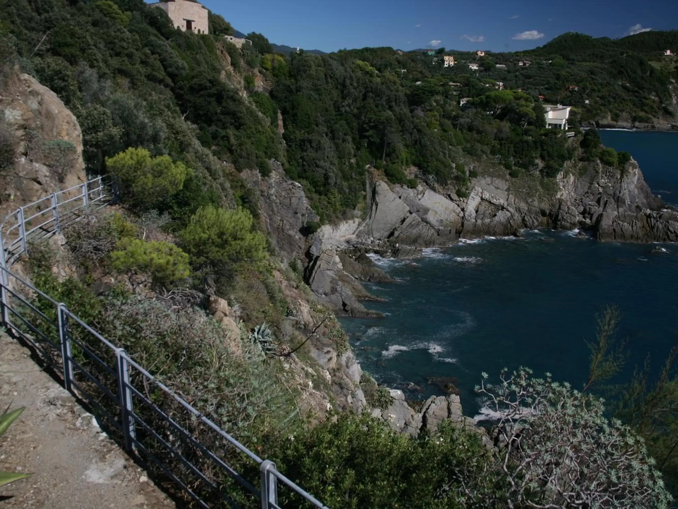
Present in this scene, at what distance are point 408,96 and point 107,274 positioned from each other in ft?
174

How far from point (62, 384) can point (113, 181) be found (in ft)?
36.8

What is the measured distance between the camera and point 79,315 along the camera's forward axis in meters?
7.13

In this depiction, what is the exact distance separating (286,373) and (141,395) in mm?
9149

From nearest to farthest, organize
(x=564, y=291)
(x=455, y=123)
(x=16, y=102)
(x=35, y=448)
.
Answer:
(x=35, y=448) → (x=16, y=102) → (x=564, y=291) → (x=455, y=123)

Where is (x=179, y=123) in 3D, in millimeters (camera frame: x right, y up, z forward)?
(-8434, 6920, 29829)

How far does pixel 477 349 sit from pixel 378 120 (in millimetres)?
29601

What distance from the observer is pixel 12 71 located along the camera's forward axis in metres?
17.2

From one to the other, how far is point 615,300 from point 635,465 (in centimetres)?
3184

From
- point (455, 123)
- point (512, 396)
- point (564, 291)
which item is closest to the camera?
point (512, 396)

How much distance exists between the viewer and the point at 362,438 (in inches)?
234

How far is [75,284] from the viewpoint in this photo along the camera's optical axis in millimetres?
8061

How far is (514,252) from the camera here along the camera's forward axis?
44599 millimetres

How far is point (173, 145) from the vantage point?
2504 cm

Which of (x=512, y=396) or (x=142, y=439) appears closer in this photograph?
(x=142, y=439)

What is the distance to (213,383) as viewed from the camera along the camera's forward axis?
227 inches

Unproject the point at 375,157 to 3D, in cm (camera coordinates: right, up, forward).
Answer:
(339, 898, 5185)

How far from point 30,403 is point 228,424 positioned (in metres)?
2.05

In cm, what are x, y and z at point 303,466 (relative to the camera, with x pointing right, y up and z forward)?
(-33, -195, 519)

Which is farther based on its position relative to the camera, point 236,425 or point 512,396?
point 512,396

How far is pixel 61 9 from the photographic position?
116 ft

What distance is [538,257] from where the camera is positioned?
142 ft

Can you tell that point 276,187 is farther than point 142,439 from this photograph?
Yes
